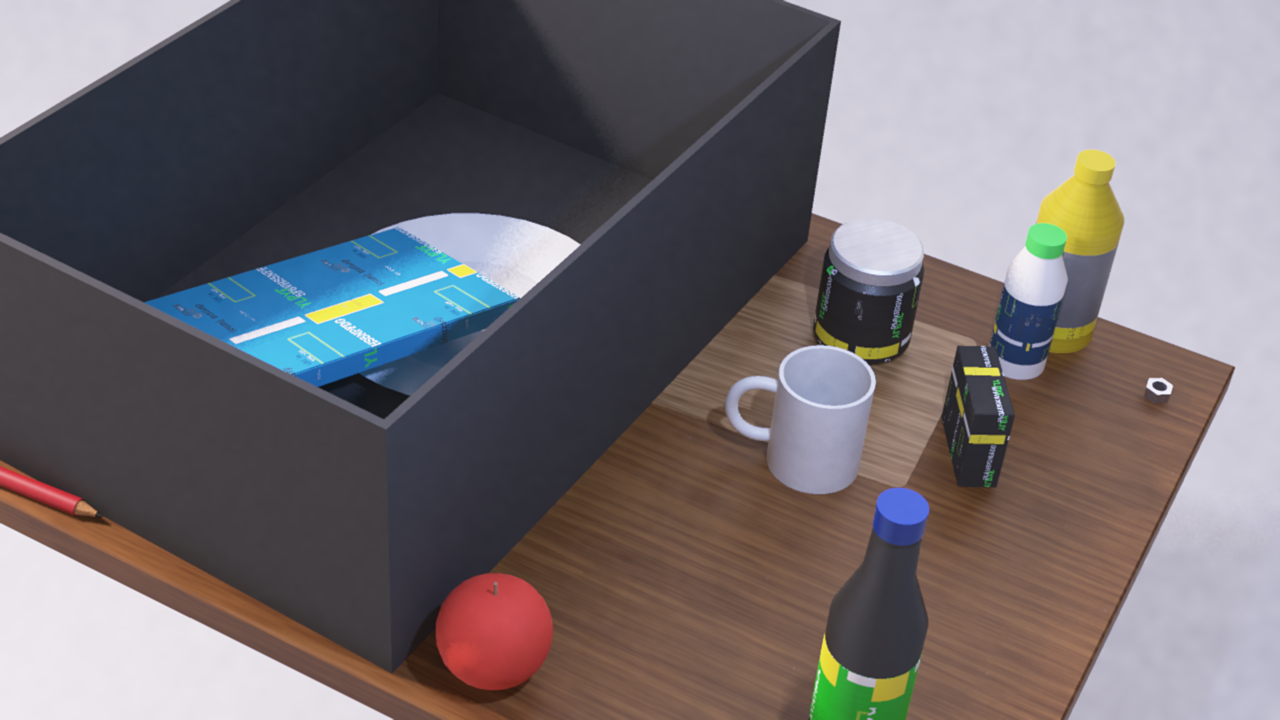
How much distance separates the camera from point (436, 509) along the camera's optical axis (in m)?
1.242

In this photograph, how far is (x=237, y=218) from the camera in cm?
161.7

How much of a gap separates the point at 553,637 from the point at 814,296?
0.445 m

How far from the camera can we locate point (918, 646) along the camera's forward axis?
1.151 m

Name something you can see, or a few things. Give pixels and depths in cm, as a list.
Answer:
- box (977, 416): 141.1 cm
- bottle (1031, 303): 151.0 cm

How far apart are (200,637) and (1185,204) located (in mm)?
1854

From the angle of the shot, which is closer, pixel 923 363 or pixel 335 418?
pixel 335 418

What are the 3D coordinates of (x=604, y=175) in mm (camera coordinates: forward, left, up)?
(1736, 32, 167)

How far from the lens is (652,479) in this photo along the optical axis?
1441 millimetres

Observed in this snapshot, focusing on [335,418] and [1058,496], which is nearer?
[335,418]

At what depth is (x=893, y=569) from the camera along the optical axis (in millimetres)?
1115

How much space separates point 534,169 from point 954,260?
1548mm

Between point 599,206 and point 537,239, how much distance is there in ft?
0.295

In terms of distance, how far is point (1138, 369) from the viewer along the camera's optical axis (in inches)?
62.20

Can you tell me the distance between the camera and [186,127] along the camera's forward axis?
4.951ft

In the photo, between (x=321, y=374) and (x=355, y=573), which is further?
(x=321, y=374)

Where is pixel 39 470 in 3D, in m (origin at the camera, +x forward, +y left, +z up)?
(1.387, 0.433, -0.080)

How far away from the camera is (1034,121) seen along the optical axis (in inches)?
137.82
